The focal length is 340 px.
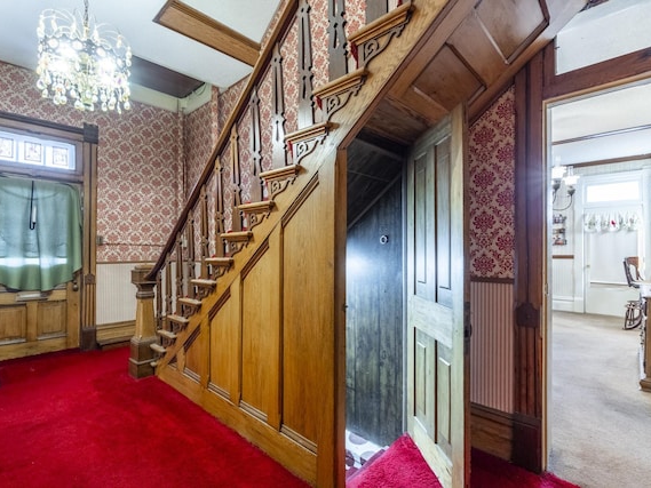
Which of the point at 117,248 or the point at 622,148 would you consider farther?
the point at 622,148

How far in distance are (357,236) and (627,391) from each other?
2.84 metres

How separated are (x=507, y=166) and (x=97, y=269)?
4523mm

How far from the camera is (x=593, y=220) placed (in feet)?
22.8

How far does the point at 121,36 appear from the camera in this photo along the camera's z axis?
10.6 feet

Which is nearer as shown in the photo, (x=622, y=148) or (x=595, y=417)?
(x=595, y=417)

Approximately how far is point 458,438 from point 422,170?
4.74ft

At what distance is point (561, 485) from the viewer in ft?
5.98

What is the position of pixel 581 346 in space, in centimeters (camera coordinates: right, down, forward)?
(346, 139, 458)

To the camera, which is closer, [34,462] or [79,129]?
[34,462]

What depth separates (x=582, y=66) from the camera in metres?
1.89

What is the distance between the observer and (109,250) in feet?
14.0

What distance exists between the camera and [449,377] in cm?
174

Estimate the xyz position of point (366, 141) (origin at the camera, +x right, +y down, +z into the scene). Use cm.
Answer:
(26, -64, 211)

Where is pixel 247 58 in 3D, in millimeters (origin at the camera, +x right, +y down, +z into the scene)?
(-859, -2043, 3724)

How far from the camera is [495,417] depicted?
2085mm

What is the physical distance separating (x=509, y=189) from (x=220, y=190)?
1881mm

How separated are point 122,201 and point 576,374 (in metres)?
5.66

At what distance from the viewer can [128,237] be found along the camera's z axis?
4.44 meters

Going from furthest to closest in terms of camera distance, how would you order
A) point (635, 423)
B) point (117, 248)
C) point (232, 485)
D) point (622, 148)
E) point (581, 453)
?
1. point (622, 148)
2. point (117, 248)
3. point (635, 423)
4. point (581, 453)
5. point (232, 485)

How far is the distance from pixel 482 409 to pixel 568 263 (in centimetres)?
663

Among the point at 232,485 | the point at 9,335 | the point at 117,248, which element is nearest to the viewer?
the point at 232,485

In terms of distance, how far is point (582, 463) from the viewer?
2043mm
